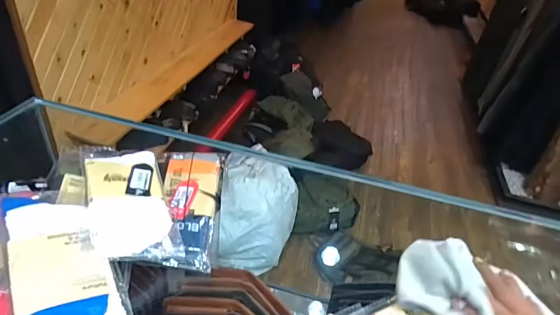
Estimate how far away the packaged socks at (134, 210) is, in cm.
45.6
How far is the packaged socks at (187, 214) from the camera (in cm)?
49.1
